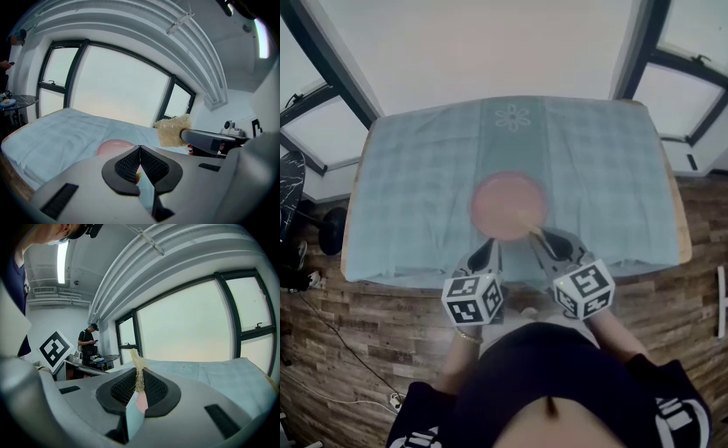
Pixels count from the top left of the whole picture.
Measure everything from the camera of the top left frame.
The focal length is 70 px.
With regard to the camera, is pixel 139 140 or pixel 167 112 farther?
pixel 167 112

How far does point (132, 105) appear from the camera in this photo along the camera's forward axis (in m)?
1.133

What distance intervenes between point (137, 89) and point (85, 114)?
2.772 feet

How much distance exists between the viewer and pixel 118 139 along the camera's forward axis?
1.523 feet

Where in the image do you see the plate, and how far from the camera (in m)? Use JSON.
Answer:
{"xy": [114, 147], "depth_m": 0.359}

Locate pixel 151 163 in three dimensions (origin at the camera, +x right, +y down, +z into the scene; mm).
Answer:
(15, 67, 73)

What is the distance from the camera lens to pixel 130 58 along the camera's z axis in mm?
931

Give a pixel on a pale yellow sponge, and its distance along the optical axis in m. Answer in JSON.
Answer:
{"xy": [174, 130], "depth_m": 0.129}

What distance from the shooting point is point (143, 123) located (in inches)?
50.68

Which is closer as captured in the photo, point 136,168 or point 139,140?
point 136,168

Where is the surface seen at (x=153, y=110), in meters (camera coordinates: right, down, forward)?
(0.273, -0.041, 1.274)

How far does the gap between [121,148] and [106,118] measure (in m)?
0.490

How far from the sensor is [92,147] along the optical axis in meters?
0.293

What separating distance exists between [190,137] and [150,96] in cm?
114.3

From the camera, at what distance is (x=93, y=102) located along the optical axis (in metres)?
0.940

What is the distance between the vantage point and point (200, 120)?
4.213ft

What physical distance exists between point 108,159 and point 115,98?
1.068 m

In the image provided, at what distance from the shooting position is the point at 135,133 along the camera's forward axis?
64.0 centimetres

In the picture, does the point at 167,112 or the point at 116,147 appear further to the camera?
the point at 167,112
